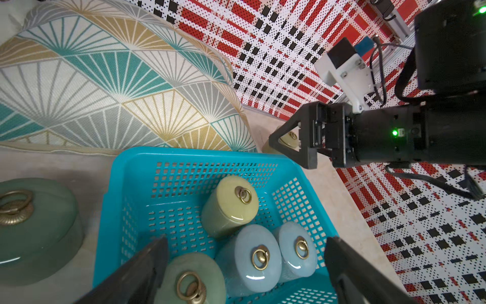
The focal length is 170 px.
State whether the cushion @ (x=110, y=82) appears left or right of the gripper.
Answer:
left
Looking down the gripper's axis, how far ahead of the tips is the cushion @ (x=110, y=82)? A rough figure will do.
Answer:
17 cm
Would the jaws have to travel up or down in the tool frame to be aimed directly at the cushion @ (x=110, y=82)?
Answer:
up
